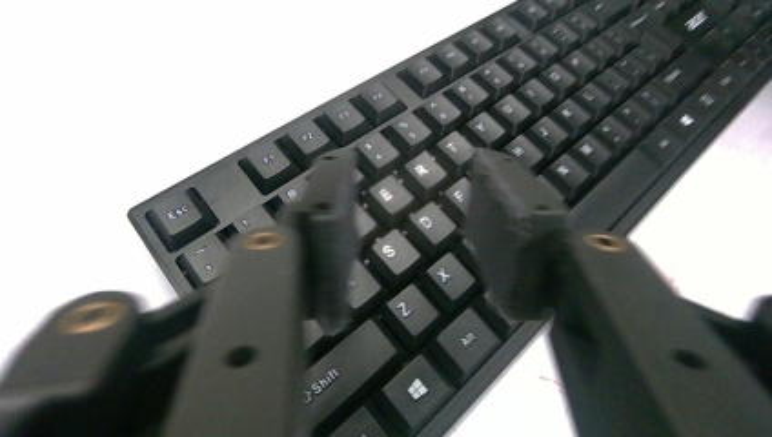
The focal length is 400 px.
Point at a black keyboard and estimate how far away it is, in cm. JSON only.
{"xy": [596, 86], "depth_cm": 19.8}
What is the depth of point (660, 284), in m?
0.068
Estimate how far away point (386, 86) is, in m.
0.182
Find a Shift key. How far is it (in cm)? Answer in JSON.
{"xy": [341, 374], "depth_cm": 12.3}
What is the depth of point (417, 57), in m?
0.194
